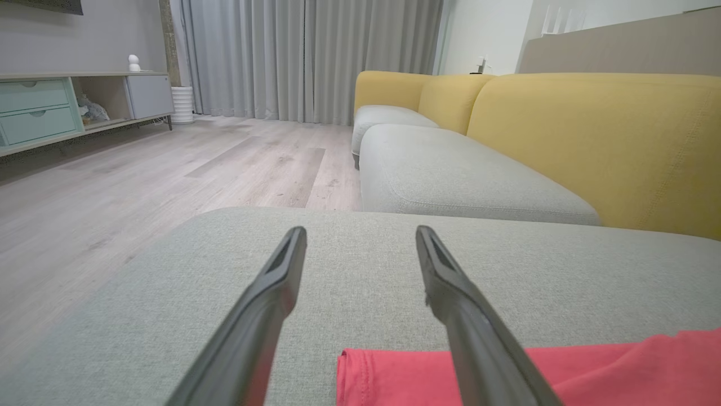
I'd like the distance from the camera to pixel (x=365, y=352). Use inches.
7.9 in.

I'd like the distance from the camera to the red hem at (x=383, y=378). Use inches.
7.3 in.

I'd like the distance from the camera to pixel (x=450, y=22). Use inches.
112.2 in.

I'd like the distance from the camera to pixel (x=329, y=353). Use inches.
8.4 in.

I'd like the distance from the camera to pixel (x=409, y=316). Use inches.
9.9 in.

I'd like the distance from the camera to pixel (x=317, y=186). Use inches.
60.7 in.

